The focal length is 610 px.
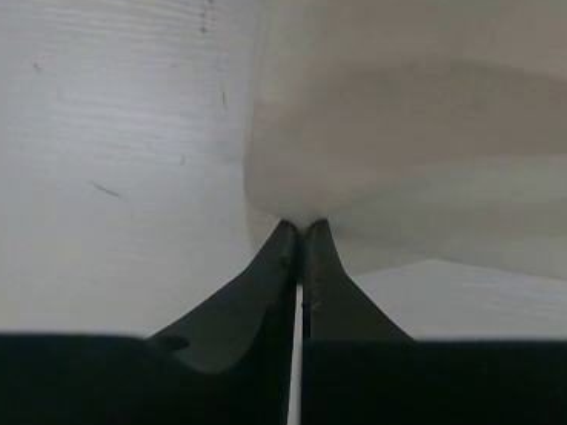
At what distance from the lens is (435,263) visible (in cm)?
28.7

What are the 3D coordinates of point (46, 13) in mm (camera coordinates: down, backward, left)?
(-76, -228, 89)

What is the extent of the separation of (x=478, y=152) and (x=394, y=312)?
98 millimetres

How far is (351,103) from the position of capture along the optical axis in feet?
0.793

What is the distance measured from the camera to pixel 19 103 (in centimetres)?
24.8

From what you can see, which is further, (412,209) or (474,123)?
(412,209)

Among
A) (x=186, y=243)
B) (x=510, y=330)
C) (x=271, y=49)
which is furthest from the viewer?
(x=510, y=330)

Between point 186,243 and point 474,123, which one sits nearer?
point 474,123

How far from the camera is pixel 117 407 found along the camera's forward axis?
0.034m

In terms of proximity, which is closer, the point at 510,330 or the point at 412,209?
the point at 412,209

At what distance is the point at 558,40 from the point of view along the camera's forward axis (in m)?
0.224

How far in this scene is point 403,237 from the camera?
275 mm

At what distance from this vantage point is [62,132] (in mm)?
255

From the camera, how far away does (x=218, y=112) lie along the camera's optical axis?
0.248 meters

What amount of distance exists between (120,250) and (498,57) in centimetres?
18.6

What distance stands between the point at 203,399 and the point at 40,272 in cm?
26.8

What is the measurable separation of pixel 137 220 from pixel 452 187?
0.140m

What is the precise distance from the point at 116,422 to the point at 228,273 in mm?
260

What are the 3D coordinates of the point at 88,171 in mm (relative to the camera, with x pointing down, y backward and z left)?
(-18, -264, 83)

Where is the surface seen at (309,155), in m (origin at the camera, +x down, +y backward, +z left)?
(-0.024, -0.255, -0.011)

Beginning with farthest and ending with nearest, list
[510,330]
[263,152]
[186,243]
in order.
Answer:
1. [510,330]
2. [186,243]
3. [263,152]

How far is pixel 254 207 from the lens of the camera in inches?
10.71

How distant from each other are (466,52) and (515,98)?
2.9 centimetres
